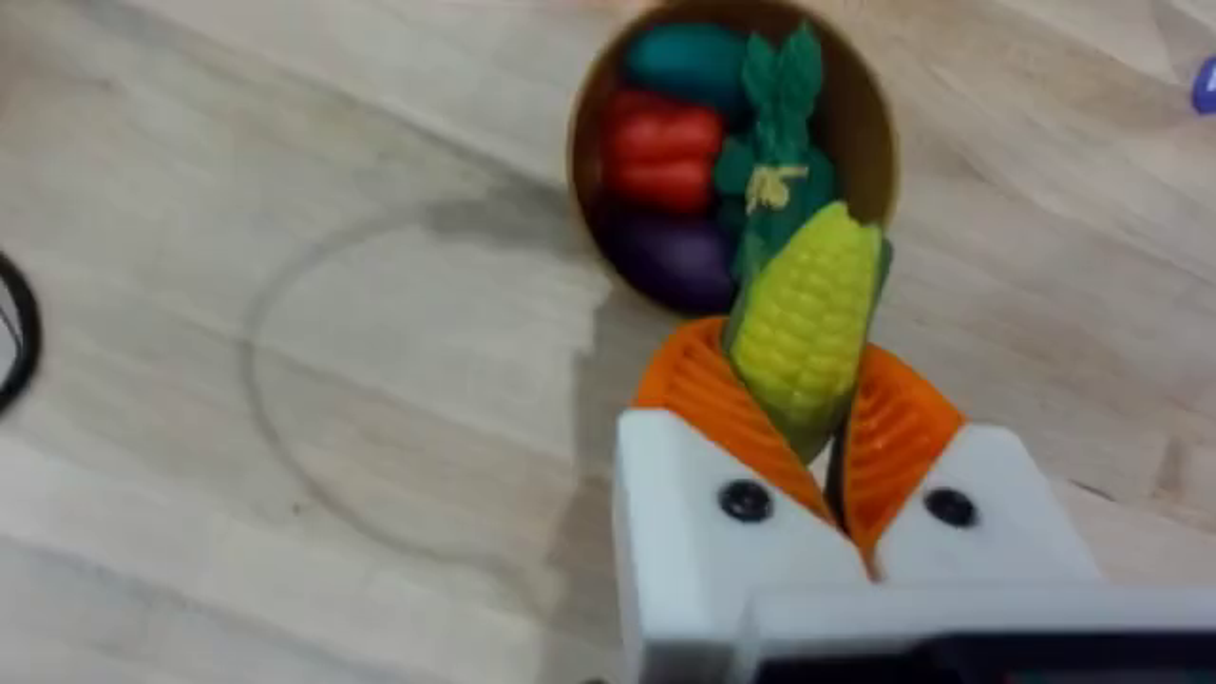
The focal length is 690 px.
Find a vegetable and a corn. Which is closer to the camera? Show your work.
Vegetable: pixel (660, 132), depth ≈ 32.9 cm
Corn: pixel (804, 312), depth ≈ 16.5 cm
Depths: 16.5 < 32.9
Closer: corn
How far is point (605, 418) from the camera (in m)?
0.386
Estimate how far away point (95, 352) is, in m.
0.365
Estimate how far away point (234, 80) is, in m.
0.383
